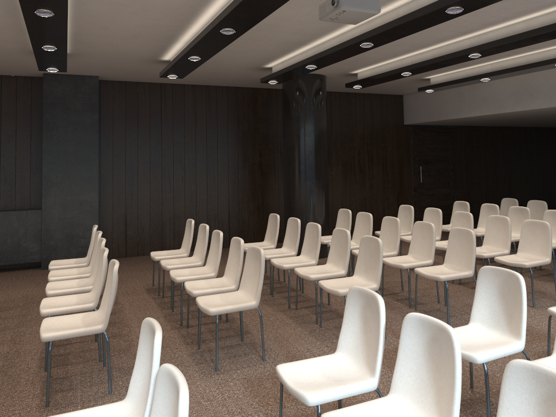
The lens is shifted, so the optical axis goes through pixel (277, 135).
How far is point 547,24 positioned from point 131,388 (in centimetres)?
501

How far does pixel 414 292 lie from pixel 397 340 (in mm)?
1643

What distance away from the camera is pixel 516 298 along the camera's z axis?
317cm

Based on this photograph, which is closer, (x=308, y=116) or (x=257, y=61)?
(x=257, y=61)

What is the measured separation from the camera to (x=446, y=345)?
218 cm

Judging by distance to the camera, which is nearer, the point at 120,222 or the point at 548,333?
the point at 548,333

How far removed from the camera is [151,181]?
8.70 m

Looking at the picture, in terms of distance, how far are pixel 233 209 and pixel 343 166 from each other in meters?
2.67

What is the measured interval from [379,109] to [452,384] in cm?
904

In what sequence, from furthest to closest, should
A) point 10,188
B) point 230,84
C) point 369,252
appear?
point 230,84 → point 10,188 → point 369,252

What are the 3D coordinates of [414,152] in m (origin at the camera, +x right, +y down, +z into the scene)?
(3.21, 0.42, 11.18)

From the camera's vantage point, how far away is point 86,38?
18.5 ft

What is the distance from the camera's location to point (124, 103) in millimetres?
8586

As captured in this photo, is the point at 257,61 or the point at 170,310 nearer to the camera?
the point at 170,310

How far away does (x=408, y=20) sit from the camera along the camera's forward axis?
4.36 metres

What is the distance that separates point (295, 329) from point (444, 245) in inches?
115

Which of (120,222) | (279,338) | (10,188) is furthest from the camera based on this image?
(120,222)

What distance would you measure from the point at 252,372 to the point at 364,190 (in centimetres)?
715

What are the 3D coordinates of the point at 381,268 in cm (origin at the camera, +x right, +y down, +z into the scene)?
(98, 127, 452)

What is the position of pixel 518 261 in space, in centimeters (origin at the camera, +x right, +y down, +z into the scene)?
(279, 147, 552)

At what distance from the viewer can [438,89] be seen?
8707 millimetres

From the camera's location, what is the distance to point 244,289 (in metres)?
4.34

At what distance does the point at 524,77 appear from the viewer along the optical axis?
820 cm
